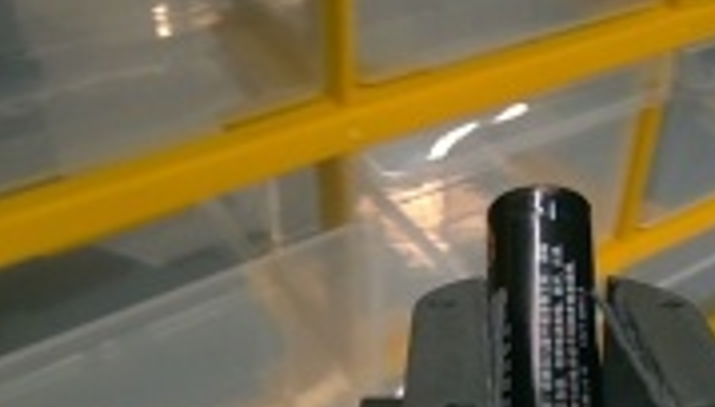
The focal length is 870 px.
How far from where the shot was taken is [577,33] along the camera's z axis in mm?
257

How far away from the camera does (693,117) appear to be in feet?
1.020

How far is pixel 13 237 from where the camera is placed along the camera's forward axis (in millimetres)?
191

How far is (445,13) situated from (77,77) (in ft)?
0.304

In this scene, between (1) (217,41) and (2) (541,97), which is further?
(2) (541,97)

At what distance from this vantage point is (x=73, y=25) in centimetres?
18.8

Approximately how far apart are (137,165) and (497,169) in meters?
0.111

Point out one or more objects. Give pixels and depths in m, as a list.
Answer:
- open drawer (125,405): 0.217 m
- battery (549,365): 0.096 m

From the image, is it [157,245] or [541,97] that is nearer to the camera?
[157,245]

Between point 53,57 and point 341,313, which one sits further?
point 341,313

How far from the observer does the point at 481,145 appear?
249mm

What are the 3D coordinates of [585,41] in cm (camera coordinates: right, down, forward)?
(6.7, -4.7, 25.5)

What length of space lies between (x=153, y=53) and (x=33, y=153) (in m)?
0.033

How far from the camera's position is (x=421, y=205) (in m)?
0.251

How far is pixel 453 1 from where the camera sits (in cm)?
23.1

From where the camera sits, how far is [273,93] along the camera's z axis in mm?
217

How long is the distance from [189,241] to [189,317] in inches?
1.21

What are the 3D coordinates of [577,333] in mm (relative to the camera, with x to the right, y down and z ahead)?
(26, 15, 100)
